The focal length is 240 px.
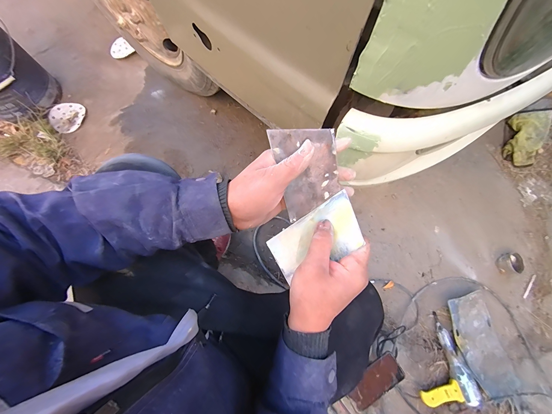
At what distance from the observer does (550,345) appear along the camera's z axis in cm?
75.7

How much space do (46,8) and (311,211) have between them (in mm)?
1829

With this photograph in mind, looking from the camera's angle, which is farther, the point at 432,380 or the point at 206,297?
the point at 432,380

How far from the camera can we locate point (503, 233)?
86.6 centimetres

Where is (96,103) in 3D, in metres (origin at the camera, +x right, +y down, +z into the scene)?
(-0.784, -0.453, 1.064)

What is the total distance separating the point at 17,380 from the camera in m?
0.16

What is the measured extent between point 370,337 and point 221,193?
424mm

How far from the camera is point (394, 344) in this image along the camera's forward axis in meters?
0.73

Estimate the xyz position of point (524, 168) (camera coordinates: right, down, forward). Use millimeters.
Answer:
(954, -148, 934)

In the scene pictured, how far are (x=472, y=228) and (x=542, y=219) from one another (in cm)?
26.4

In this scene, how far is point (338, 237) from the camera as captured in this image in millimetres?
310

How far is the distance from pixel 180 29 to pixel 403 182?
1.18 meters

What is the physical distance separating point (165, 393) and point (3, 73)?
124.1 cm

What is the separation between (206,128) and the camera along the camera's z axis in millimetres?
1007

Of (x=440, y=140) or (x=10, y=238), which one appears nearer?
(x=10, y=238)

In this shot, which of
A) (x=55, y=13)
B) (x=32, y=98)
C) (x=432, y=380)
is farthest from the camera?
(x=55, y=13)

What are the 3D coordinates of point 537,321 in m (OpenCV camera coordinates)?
(0.844, 0.370, 0.784)

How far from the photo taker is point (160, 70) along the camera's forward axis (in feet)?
3.29

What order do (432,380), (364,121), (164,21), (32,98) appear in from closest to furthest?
(364,121) → (432,380) → (32,98) → (164,21)

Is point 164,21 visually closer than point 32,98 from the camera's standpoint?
No

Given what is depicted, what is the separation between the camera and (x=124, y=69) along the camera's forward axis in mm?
1107

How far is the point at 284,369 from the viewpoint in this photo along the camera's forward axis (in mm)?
296

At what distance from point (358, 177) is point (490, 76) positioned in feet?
0.80
